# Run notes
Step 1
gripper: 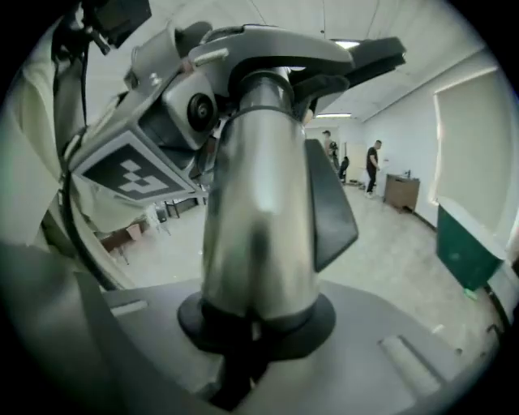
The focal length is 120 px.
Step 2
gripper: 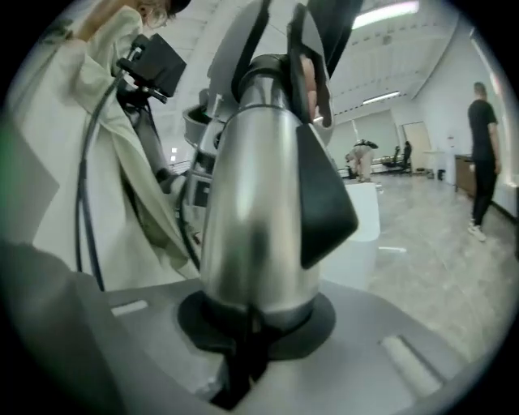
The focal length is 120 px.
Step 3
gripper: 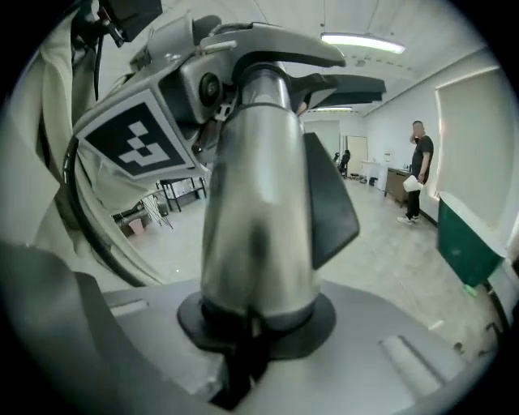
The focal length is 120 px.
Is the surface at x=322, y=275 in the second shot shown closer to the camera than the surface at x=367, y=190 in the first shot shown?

yep

